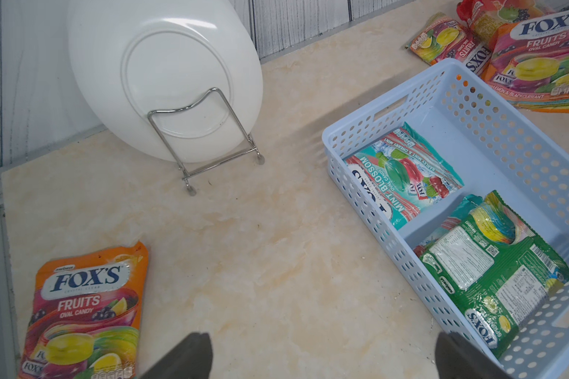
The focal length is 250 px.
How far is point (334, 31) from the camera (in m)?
0.51
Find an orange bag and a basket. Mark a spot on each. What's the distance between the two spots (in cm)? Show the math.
Orange bag: pixel (79, 353), depth: about 27.4 cm
Basket: pixel (501, 154), depth: about 37.7 cm
Difference across the image: about 59.4 cm
Depth difference = 37.7 - 27.4 = 10.3 cm
Total distance = sqrt(difference across the image^2 + depth difference^2) = sqrt(59.4^2 + 10.3^2) = 60.3 cm
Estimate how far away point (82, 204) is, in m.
0.36
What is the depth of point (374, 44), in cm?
49.6
